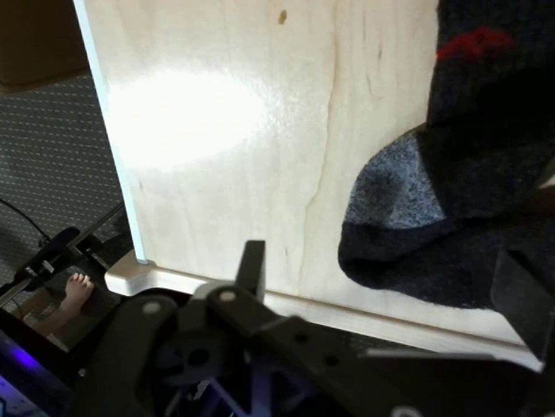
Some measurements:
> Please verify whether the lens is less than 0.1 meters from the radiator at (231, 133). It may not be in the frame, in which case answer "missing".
missing
